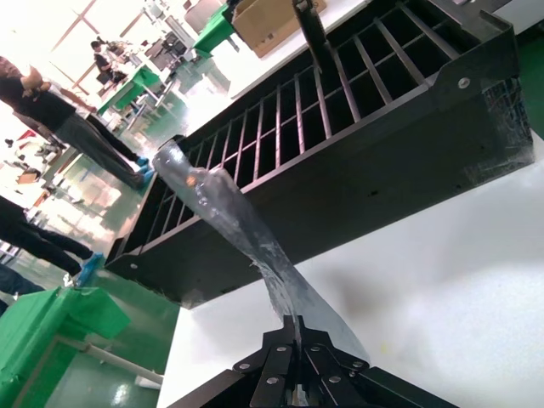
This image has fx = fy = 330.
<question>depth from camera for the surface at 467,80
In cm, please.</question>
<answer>29.9 centimeters</answer>
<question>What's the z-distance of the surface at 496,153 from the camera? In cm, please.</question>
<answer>35.7 centimeters</answer>
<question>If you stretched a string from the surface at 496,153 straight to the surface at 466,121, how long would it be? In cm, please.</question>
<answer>6.2 centimeters</answer>
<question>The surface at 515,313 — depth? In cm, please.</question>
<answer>29.4 centimeters</answer>
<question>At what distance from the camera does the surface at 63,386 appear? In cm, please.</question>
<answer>206.0 centimeters</answer>
